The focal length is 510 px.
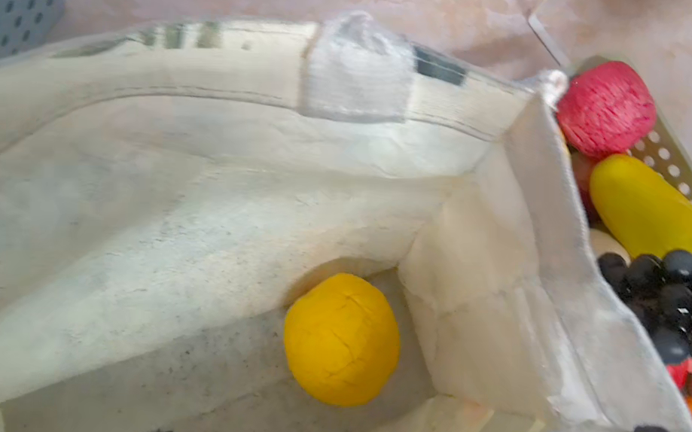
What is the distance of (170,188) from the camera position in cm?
24.0

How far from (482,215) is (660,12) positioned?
18.29 inches

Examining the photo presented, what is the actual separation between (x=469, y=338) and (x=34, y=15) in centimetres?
35.1

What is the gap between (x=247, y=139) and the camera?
0.198 m

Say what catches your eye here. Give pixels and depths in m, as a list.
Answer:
- grocery bag (137, 214): 0.232 m

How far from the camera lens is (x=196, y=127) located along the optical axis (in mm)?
195

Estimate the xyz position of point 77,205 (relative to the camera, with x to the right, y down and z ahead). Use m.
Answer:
(-0.095, -0.005, 0.195)

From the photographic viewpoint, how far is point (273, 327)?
14.45 inches

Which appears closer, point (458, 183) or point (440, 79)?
point (440, 79)

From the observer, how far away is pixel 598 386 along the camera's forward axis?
0.540ft

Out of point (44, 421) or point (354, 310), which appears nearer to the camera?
point (354, 310)

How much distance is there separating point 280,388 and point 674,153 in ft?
1.112

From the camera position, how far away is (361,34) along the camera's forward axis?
0.165 metres

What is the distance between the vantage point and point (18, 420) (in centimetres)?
33.1

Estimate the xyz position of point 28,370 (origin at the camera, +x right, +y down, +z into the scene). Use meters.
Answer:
(-0.171, 0.078, 0.306)

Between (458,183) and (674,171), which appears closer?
(458,183)

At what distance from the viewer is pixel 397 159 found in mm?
204

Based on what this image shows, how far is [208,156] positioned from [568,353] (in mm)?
155
